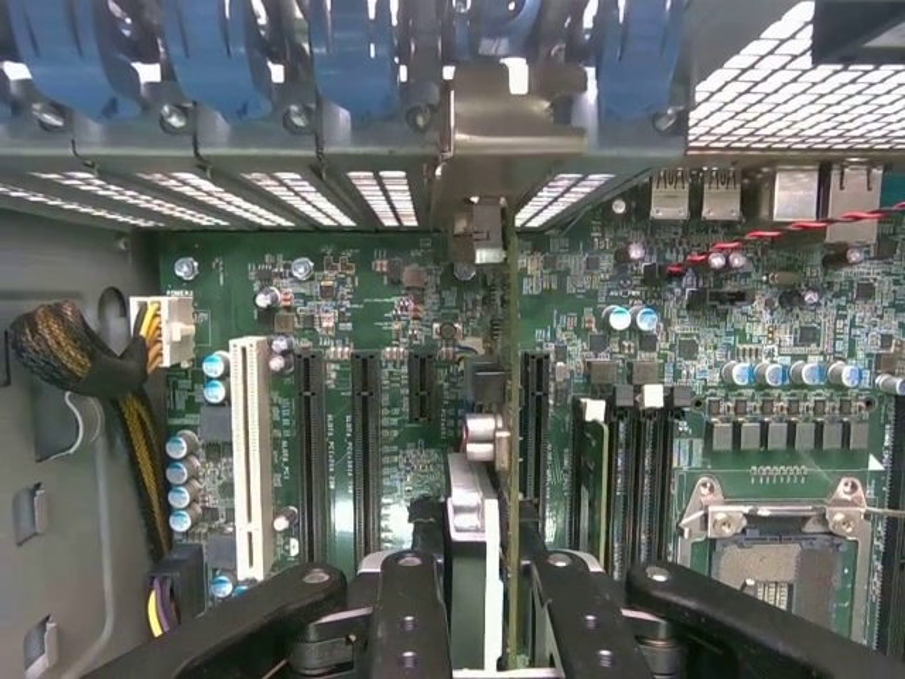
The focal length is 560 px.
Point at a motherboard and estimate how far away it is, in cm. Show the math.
Location: (704, 410)
Edges: (167, 385), (891, 434)
Size in the image = sqrt((891 - 167)**2 + (434 - 385)**2) = 726 px
Real size ~ 27.3 cm
Depth = focal length * real size / size in the image = 560 * 27.3 / 726 = 21.1 cm
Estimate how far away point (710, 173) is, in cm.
18.4
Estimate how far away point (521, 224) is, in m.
0.181
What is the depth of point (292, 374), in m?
0.203
